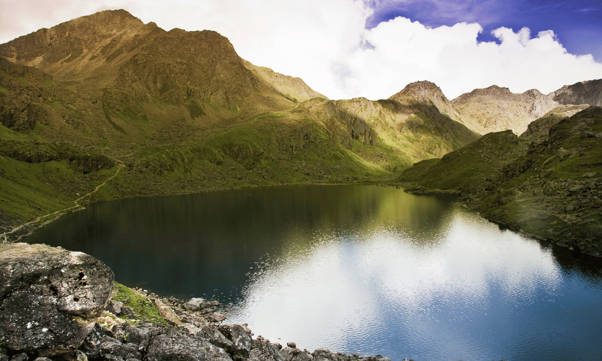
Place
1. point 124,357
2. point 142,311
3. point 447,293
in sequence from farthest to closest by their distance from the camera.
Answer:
1. point 447,293
2. point 142,311
3. point 124,357

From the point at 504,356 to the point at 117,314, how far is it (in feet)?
136

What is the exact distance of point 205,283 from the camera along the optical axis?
55.6 meters

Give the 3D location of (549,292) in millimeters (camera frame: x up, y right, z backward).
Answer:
(-18537, 41222, -50750)

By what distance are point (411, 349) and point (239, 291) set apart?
28.2 m

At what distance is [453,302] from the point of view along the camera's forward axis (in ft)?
156

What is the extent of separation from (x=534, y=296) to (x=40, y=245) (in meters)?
63.8

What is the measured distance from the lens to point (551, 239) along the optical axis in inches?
3076

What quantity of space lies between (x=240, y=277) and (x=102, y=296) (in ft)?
123

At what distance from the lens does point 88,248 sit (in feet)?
251

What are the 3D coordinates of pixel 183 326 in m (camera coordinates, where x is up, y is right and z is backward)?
(-15.67, -12.57, -32.81)

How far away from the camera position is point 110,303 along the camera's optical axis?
28.7 metres

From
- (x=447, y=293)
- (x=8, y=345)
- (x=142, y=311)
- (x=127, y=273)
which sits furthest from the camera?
(x=127, y=273)

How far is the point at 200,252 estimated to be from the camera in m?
74.4

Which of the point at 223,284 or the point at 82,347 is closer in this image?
the point at 82,347

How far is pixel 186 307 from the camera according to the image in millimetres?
45531

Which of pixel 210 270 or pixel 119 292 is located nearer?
pixel 119 292

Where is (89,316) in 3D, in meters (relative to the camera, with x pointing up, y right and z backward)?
(-9.19, -14.33, -20.70)

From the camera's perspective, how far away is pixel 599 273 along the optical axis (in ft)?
189

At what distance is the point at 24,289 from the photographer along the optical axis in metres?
18.0

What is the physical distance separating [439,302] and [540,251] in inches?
1660

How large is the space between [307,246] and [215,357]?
5685 centimetres

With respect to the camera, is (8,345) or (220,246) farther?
(220,246)
